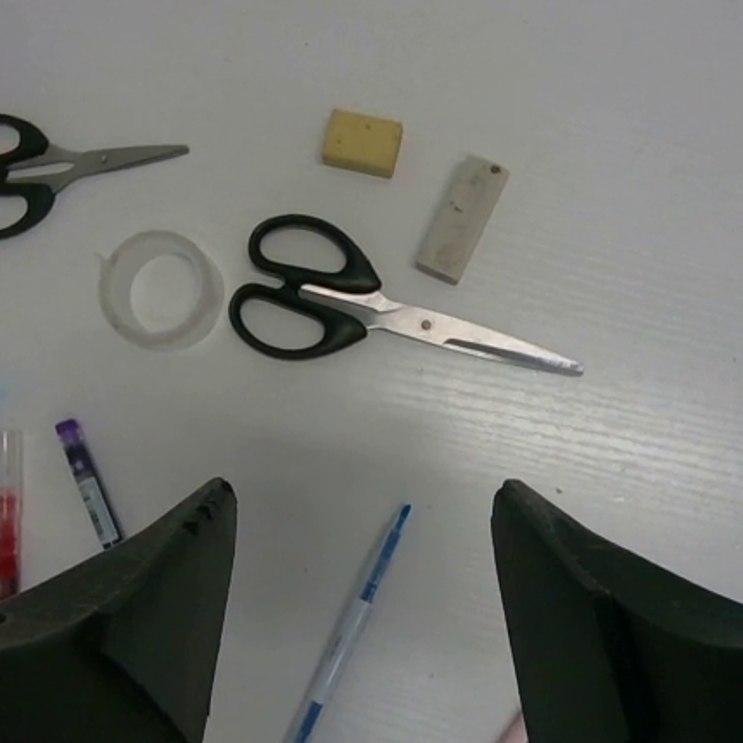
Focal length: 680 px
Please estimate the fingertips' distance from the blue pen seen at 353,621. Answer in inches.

6.4 in in a straight line.

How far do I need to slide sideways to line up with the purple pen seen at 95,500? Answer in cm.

About 11.9 cm to the left.

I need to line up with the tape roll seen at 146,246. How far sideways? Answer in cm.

Close to 9.7 cm to the left.

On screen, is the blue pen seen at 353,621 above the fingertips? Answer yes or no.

No.

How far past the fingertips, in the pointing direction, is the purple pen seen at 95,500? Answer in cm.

Approximately 8.1 cm.

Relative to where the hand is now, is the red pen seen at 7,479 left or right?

Left.

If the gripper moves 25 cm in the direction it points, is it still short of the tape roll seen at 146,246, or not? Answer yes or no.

No.

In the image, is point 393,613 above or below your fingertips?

In the image, point 393,613 is below the fingertips.

